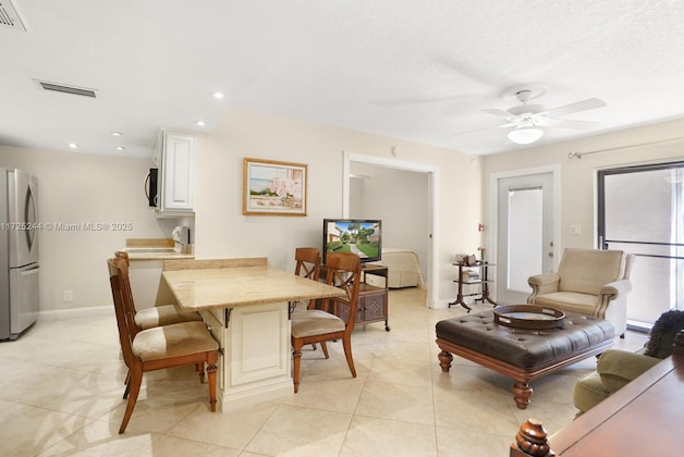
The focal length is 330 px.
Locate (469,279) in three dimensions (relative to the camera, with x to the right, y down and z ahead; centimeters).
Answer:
(198, 78, 515)

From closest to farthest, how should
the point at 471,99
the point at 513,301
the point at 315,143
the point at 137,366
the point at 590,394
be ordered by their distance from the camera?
the point at 590,394 → the point at 137,366 → the point at 471,99 → the point at 315,143 → the point at 513,301

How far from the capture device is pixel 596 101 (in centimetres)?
249

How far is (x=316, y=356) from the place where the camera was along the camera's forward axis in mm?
3103

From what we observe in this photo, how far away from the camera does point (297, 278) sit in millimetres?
2744

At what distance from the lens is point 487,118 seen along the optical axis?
3.76 meters

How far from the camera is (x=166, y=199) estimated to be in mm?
3021

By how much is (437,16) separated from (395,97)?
1.23 meters

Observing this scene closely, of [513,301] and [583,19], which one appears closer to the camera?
[583,19]

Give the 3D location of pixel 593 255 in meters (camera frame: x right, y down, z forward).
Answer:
(2.91, 0.31, 3.87)

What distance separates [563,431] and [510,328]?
77.3 inches

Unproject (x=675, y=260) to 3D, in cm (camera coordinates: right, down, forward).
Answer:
(377, 36, 377)

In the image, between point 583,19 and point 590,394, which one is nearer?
point 590,394

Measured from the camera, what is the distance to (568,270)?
400 cm

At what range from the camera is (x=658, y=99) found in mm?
3184

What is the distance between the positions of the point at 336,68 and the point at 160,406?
270cm

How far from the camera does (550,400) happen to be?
232 cm

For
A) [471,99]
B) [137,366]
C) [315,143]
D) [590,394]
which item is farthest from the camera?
[315,143]

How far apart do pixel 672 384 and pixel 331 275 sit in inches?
86.5

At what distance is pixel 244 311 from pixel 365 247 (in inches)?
79.8

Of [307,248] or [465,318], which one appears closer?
[465,318]

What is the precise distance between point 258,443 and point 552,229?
4686mm

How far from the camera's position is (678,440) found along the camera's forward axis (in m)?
0.80
